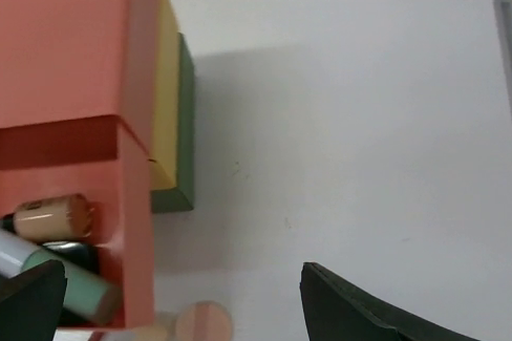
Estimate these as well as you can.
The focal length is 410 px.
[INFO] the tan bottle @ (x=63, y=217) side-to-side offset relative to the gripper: 9.9 centimeters to the left.
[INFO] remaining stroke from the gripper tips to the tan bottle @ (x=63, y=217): 12.3 centimeters.
